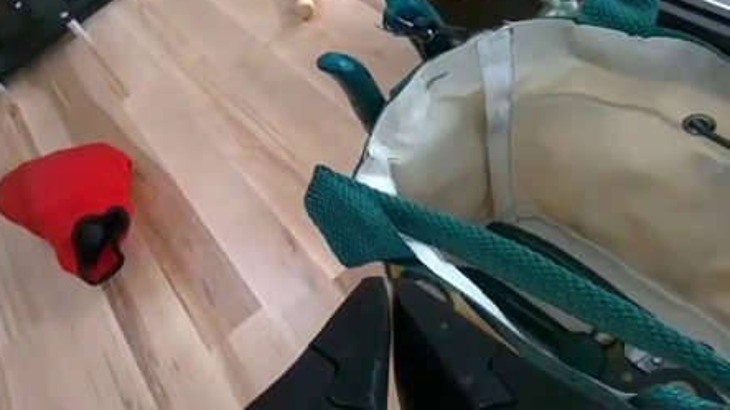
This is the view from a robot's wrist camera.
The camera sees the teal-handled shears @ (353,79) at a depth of 7.4in.
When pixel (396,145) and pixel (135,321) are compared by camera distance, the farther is pixel (135,321).
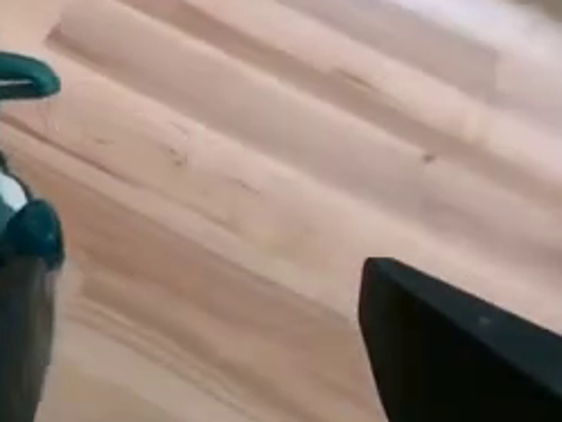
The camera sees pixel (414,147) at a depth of 16.1in.
